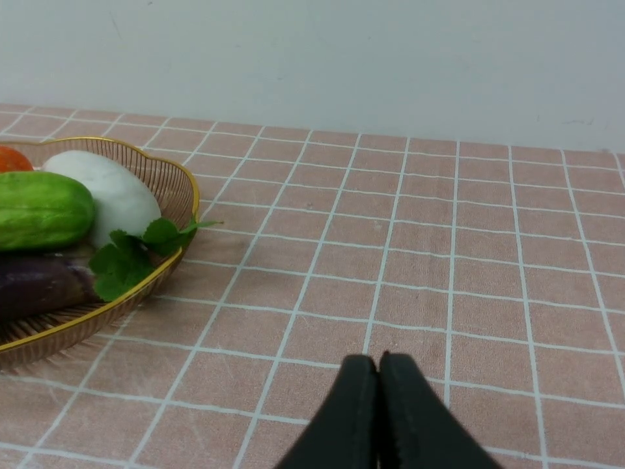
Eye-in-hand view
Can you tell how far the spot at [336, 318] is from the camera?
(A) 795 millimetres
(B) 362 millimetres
(B) 362 millimetres
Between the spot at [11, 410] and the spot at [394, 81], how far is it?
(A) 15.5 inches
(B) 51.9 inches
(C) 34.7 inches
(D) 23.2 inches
(A) 15.5 inches
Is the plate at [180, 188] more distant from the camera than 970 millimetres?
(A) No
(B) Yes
(A) No
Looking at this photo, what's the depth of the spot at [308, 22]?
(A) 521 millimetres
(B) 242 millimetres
(A) 521 millimetres
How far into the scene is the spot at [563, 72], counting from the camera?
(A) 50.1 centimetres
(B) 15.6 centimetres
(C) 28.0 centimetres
(A) 50.1 centimetres
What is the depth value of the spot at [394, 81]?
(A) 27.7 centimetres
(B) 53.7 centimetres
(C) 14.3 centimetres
(B) 53.7 centimetres
